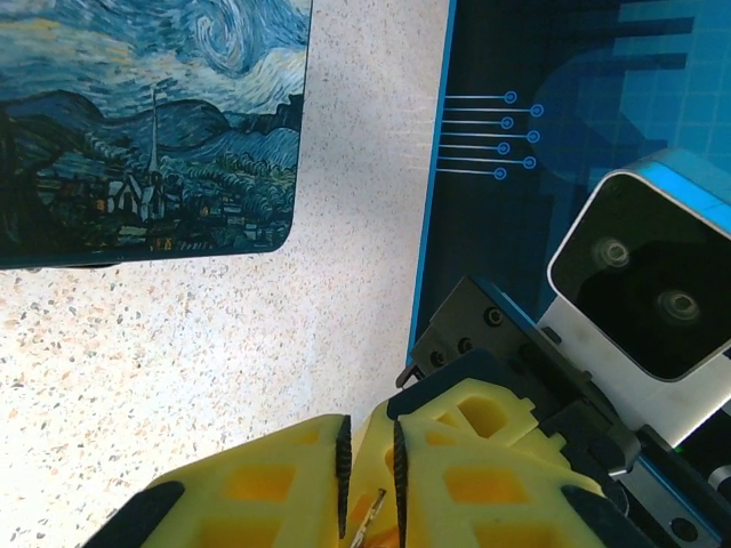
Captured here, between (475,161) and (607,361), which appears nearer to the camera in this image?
(607,361)

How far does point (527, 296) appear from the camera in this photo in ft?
2.129

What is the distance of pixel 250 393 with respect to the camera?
305mm

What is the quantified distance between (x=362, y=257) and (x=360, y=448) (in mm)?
354

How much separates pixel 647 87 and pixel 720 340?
2.016ft

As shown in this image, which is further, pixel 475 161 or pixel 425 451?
pixel 475 161

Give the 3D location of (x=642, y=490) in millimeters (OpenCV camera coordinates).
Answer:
(78, 61, 124)

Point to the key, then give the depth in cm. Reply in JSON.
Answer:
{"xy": [368, 520], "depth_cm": 9.1}

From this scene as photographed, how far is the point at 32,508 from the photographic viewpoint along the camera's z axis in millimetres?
178

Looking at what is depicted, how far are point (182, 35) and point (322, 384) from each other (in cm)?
33.1

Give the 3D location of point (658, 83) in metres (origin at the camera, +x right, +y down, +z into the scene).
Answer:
(0.380, -0.246, 0.571)

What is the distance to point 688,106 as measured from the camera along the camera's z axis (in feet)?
1.835

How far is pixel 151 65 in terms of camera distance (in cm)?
11.5

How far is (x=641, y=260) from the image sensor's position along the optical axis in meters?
0.104

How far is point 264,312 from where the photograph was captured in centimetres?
30.8

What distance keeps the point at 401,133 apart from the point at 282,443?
1.548 ft

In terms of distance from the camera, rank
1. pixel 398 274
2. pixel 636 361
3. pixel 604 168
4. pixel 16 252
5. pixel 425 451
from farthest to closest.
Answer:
pixel 604 168 → pixel 398 274 → pixel 636 361 → pixel 16 252 → pixel 425 451

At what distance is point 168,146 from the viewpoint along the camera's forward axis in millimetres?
124
